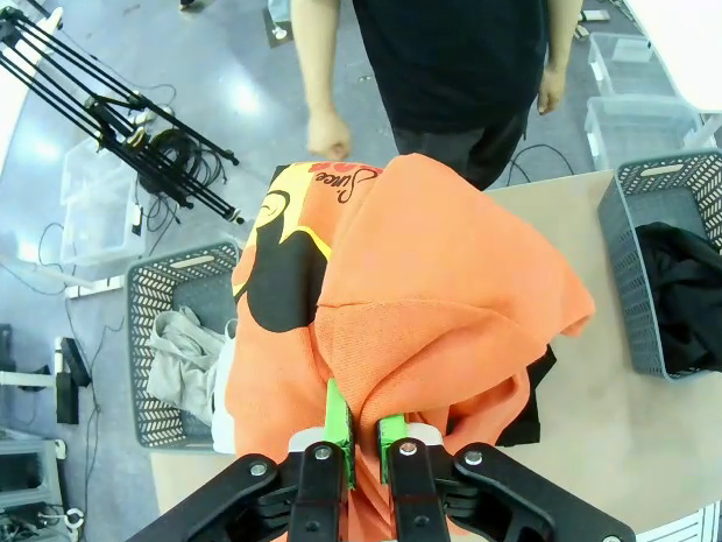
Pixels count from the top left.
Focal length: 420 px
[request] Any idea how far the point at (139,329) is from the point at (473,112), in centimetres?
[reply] I get 67.8 centimetres.
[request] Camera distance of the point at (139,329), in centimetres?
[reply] About 62.4 centimetres.
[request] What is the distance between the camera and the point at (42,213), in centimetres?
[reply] The depth is 222.1 centimetres.
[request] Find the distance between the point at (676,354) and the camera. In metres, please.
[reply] Looks like 0.421 metres.
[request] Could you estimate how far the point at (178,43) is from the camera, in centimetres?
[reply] The point at (178,43) sits about 220.7 centimetres away.
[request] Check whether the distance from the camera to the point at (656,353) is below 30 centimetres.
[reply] No.
